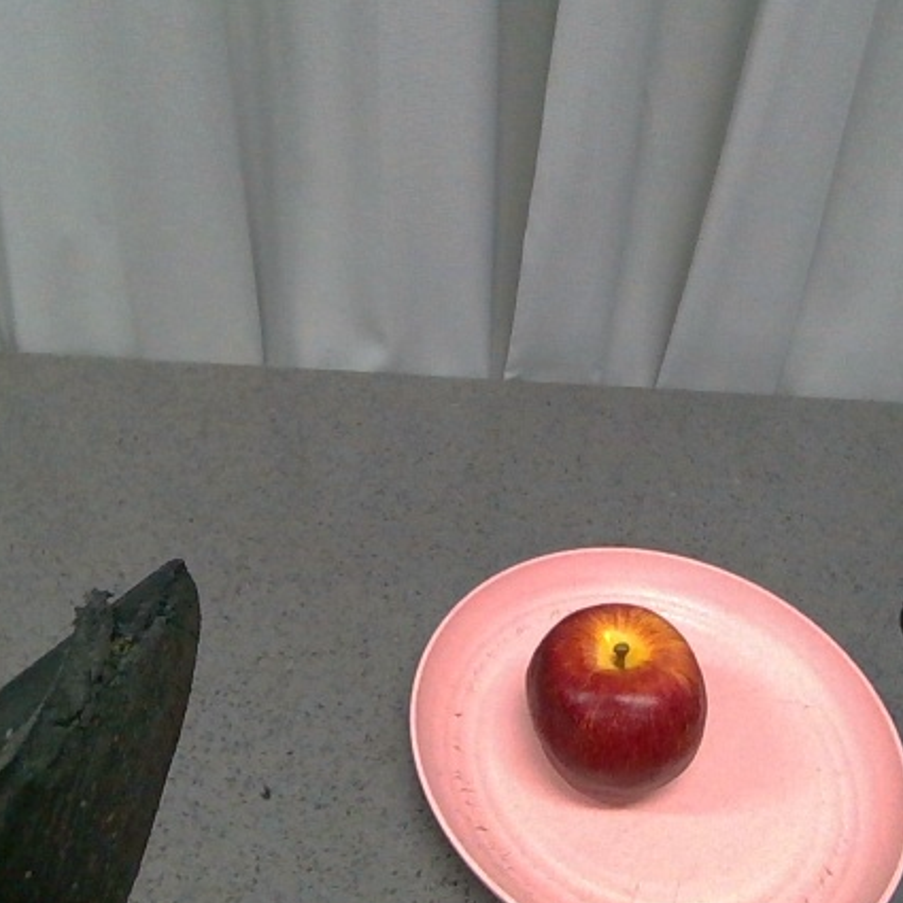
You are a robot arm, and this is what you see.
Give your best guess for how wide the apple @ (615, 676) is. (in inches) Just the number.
3.0
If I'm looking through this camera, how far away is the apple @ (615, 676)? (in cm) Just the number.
35.3
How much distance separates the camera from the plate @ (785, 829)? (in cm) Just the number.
37.3
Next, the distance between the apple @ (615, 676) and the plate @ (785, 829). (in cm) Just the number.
11.1
